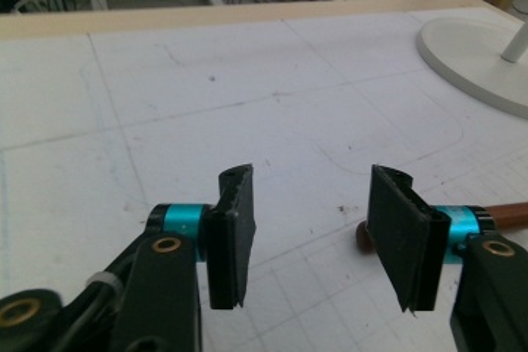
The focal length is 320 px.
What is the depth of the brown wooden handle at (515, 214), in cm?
19.2
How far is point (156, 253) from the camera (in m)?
0.065
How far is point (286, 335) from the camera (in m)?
0.146
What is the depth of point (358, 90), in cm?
29.3
